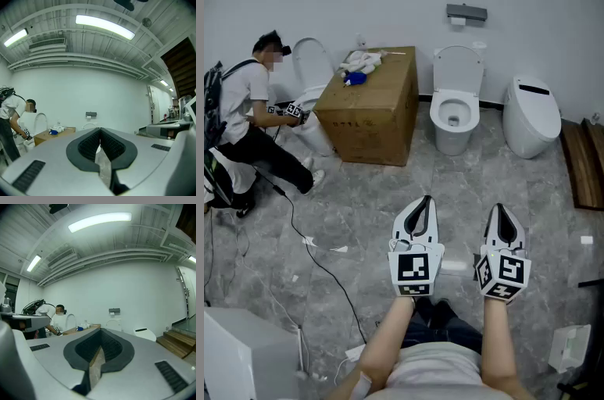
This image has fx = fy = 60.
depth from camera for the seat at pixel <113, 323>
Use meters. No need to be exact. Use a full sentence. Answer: The seat at pixel <113, 323> sits 1.2 m from the camera.
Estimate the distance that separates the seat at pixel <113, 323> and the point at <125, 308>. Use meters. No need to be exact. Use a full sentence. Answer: The point at <125, 308> lies at a distance from the seat at pixel <113, 323> of about 0.5 m.
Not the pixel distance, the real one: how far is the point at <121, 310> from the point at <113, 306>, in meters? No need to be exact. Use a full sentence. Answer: The actual distance between the point at <121, 310> and the point at <113, 306> is close to 0.2 m.
